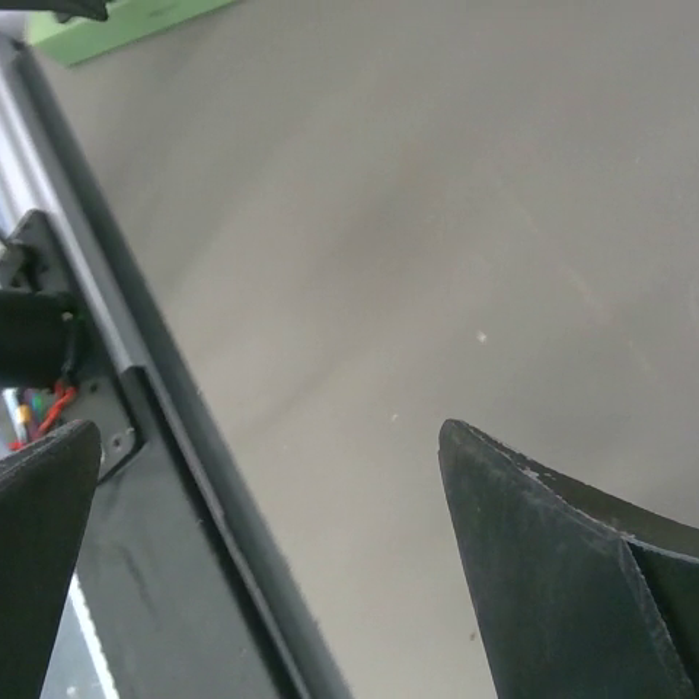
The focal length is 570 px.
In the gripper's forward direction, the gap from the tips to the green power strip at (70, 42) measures 314 millimetres.
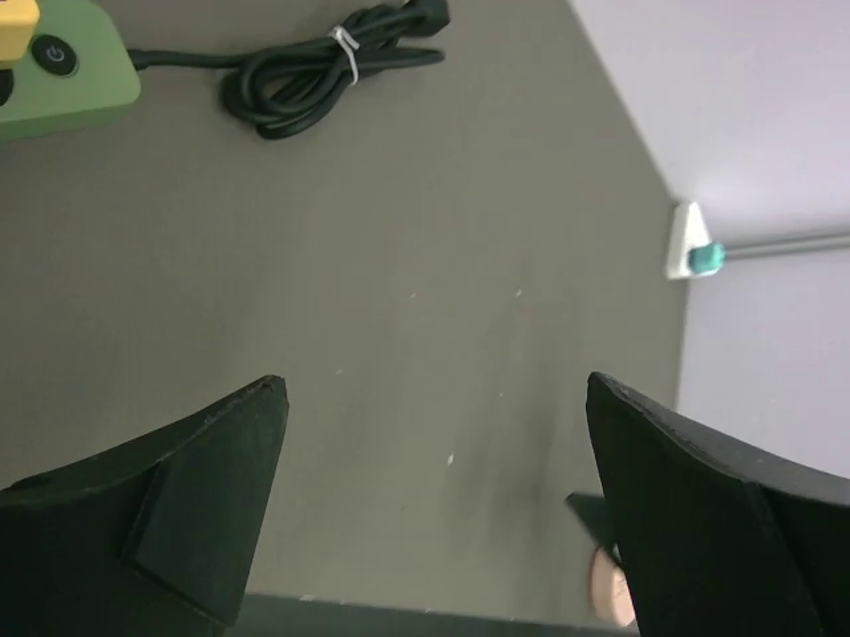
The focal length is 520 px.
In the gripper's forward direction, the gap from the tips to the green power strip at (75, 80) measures 138 millimetres.
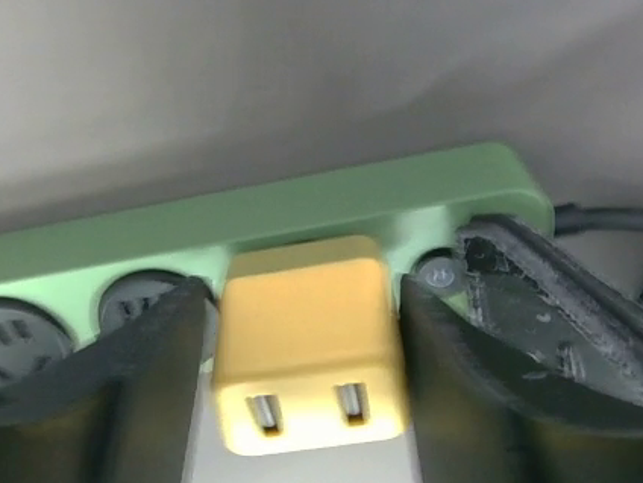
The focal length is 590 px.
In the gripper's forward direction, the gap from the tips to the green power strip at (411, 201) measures 23 millimetres.
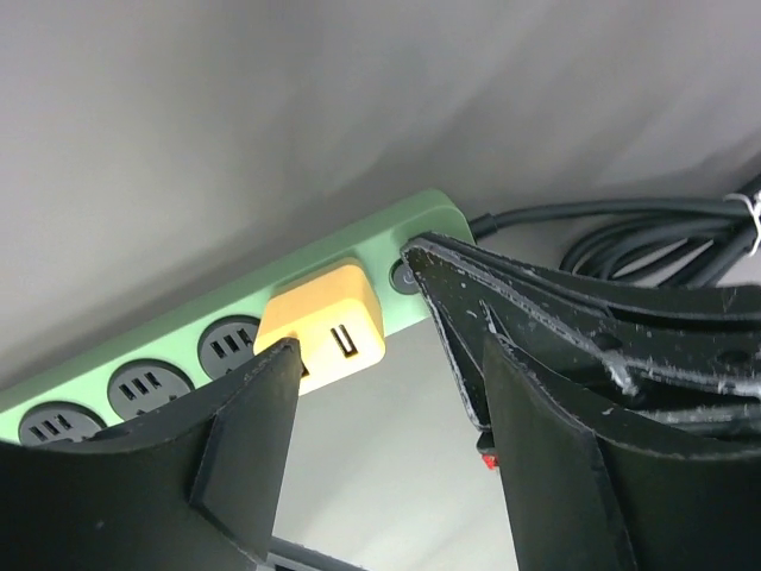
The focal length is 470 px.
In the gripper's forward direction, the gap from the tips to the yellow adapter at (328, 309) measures 11 millimetres.
